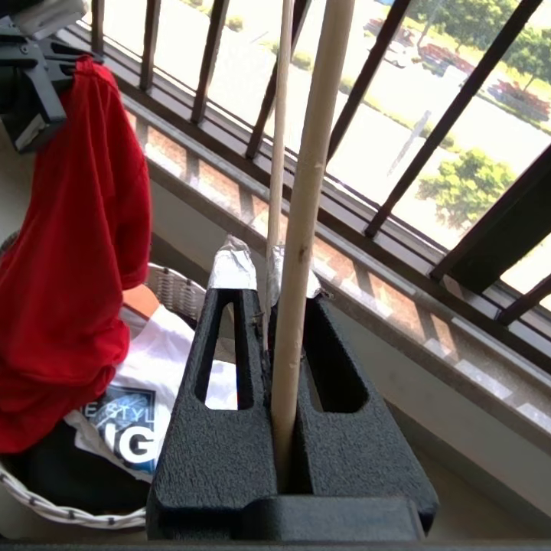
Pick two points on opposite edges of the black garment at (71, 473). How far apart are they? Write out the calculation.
Actual span ≈ 13.0 cm
Edges: (34, 445), (125, 513)
Span in the image = √((125 − 34)² + (513 − 445)²) = 114 px
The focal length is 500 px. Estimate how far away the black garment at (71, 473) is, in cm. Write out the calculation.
Distance from the camera = focal length × actual span ÷ span in the image = 500 × 13.0 ÷ 114 = 57.0 cm
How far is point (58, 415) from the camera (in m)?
0.564
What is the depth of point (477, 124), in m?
0.688
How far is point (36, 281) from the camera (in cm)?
49.0
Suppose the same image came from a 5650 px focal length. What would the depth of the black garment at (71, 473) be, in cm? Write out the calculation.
Distance from the camera = focal length × actual span ÷ span in the image = 5650 × 13.0 ÷ 114 = 644.3 cm
